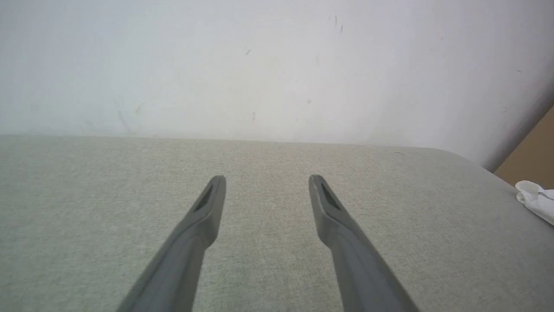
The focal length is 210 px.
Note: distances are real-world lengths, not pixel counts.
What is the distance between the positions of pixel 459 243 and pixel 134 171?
0.38m

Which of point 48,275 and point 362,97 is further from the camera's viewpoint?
point 362,97

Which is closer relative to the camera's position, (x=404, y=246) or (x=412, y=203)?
(x=404, y=246)

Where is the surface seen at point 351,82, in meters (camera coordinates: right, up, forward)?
(0.182, 0.163, 0.506)

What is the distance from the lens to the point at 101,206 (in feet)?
0.66

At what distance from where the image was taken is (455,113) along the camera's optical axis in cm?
67.5

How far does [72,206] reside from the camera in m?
0.20

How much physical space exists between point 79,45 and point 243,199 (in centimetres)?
37.3

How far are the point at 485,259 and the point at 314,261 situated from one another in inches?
7.51

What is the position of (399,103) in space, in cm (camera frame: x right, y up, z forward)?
(34.4, 13.1, 58.4)

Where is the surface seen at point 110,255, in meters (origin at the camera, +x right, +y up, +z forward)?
(-0.126, -0.080, 0.160)

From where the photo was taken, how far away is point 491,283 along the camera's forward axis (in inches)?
7.40

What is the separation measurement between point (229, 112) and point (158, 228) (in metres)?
0.32

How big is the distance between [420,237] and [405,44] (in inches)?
18.07

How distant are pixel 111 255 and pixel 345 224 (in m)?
0.18

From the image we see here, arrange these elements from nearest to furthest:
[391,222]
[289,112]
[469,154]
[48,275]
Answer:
[48,275], [391,222], [289,112], [469,154]

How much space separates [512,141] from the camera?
875 mm

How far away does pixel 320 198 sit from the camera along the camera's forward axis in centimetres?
8.7

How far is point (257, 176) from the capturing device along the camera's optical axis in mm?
277

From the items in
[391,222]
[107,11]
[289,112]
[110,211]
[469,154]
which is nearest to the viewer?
[110,211]

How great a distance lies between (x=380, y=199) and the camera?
0.27 metres

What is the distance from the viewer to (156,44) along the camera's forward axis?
36.0 centimetres

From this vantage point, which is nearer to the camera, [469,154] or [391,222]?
[391,222]
